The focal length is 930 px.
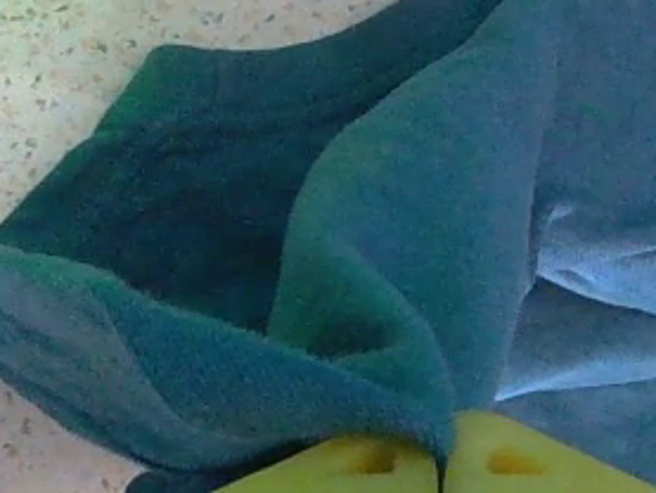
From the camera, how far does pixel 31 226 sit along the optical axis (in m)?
0.241

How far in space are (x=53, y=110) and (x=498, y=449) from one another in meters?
0.198

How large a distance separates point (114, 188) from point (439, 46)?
0.107 m

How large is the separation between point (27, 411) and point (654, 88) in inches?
8.17

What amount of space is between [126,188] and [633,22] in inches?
6.66

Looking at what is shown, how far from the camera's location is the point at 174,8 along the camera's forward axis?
26.5 cm

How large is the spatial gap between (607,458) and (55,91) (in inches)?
7.76

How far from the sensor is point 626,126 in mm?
284

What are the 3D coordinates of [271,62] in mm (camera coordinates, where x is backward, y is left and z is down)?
(-268, 16, -54)

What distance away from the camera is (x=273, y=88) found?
0.266 metres

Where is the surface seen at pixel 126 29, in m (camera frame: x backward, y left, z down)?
(-0.260, 0.056, -0.061)

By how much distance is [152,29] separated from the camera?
0.263 metres

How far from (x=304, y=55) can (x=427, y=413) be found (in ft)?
0.646

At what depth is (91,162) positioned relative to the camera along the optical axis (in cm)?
24.6

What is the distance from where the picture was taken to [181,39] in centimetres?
26.5

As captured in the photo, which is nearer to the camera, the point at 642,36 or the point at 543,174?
the point at 543,174

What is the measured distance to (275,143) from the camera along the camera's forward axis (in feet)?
0.864

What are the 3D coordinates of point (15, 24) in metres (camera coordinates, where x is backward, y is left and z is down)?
(-0.251, 0.084, -0.060)

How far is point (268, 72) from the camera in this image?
26.7 cm
